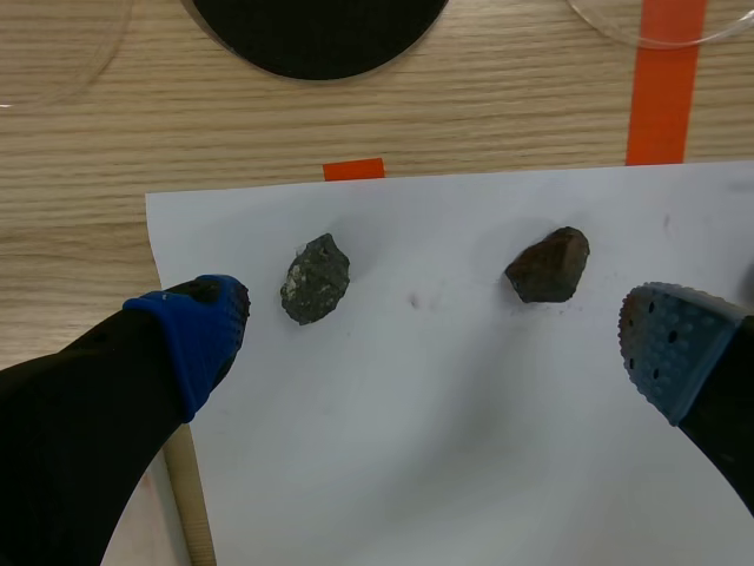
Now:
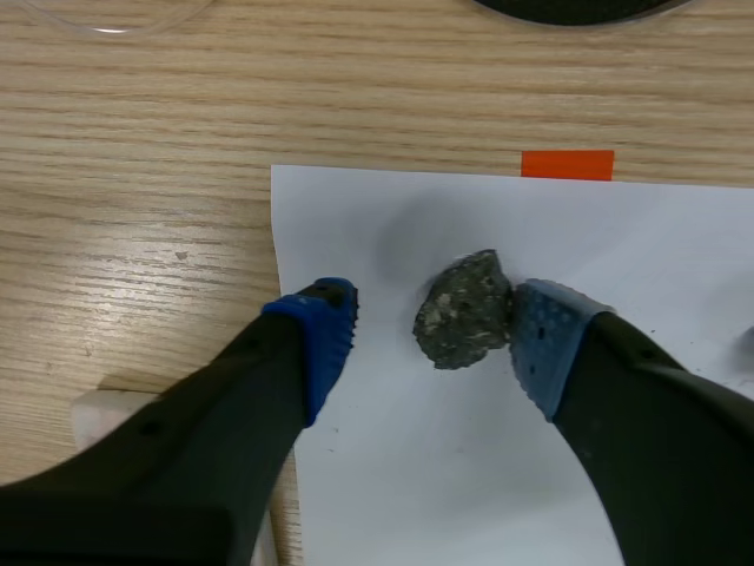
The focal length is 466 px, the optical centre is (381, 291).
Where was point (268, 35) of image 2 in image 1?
[132, 102]
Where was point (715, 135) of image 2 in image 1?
[440, 141]
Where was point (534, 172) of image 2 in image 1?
[333, 177]
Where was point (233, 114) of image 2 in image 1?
[112, 159]
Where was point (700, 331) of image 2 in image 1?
[474, 278]
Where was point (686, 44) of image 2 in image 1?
[406, 88]
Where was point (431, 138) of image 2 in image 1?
[259, 162]
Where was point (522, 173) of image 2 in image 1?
[326, 179]
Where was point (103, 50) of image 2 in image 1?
[3, 120]
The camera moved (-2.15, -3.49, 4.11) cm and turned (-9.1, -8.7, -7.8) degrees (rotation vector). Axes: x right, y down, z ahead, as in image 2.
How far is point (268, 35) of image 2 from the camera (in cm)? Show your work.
Match in image 1: (132, 102)
Lens distortion: small
With the camera's turn undone = (132, 102) rotated by (9.1, 8.7, 7.8) degrees = (233, -4)
Shift in y = -4 − 35 = -39 px
Pixels from centre = -4 − 291 = -295 px
Depth = (focal length × move down − pixels from centre × move ahead) / shift = (466 × (-3.49) − (-295) × 4.11) / (-39) = (-1626.34 − (-1212.45)) / (-39) = -413.89 / (-39) = 10.6 cm
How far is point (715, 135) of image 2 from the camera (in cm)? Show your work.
Match in image 1: (440, 141)
Lens distortion: small
With the camera's turn undone = (440, 141) rotated by (9.1, 8.7, 7.8) degrees = (548, 63)
Shift in x = 548 − 715 = -167 px
Pixels from centre = 548 − 381 = 167 px
Depth = (focal length × move right − pixels from centre × move ahead) / shift = (466 × (-2.15) − 167 × 4.11) / (-167) = (-1001.9 − 686.37) / (-167) = -1688.27 / (-167) = 10.1 cm
